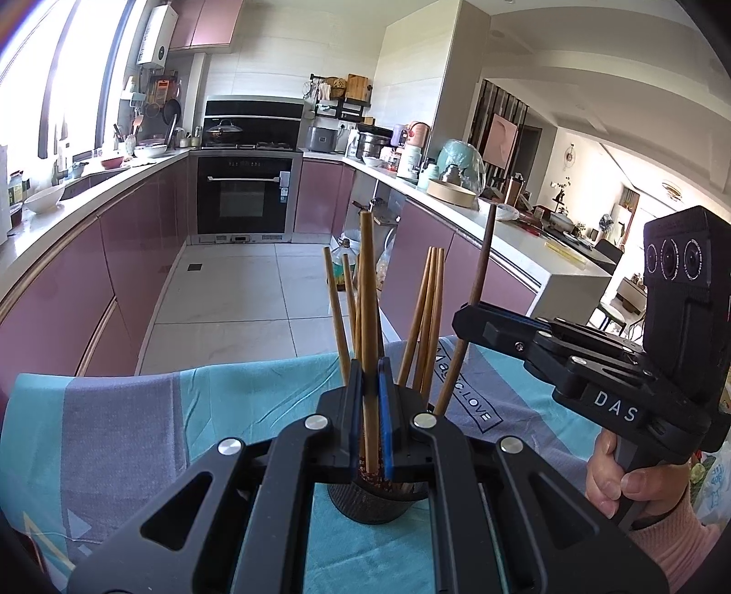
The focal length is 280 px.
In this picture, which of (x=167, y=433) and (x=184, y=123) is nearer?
(x=167, y=433)

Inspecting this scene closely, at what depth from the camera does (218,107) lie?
1745 millimetres

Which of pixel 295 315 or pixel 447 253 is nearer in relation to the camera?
pixel 447 253

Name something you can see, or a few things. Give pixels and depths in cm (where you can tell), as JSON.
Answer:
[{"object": "holder", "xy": [375, 498]}, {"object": "light chopstick", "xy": [368, 320], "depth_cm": 11.7}]

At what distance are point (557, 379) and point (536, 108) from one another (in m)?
4.537

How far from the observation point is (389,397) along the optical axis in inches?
3.54

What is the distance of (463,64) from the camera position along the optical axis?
1268mm

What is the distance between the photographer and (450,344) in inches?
17.22

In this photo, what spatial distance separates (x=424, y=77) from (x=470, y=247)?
4.706 feet

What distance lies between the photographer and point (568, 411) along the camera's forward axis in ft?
1.137

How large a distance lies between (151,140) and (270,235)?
135.6 centimetres

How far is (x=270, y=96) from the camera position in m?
1.904

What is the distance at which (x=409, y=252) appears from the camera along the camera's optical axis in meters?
1.321

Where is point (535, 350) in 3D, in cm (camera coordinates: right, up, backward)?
(10.1, -3.3, -14.4)

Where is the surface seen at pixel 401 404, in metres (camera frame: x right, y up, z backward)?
(0.012, -0.037, -0.090)

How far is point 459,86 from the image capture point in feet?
4.480

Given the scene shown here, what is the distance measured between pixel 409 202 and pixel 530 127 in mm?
3605

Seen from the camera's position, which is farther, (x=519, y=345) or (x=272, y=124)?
(x=272, y=124)
